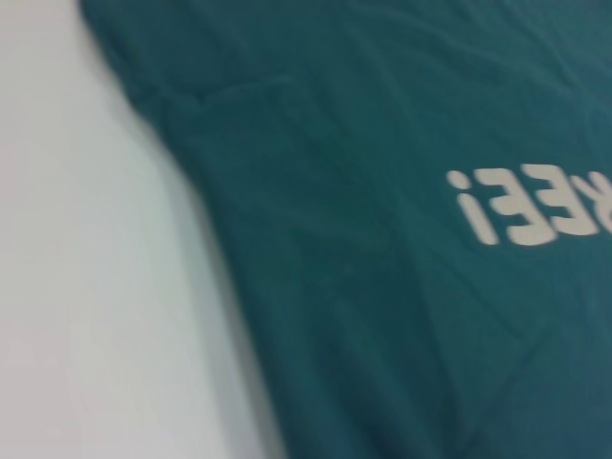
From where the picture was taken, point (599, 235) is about 351 mm away.
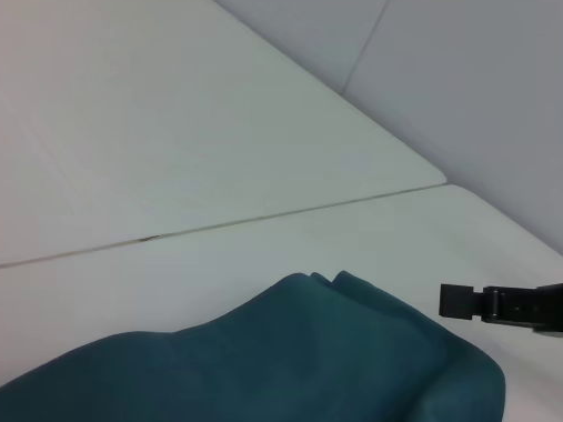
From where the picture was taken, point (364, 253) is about 556 mm away.
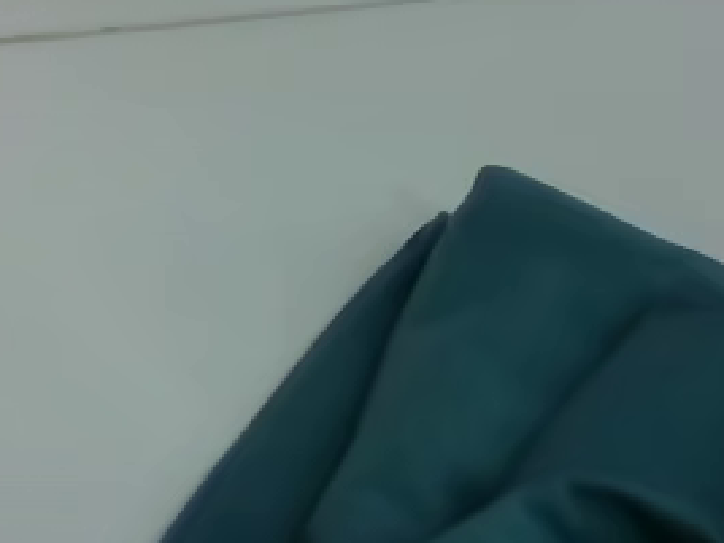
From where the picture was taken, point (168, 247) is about 350 mm away.
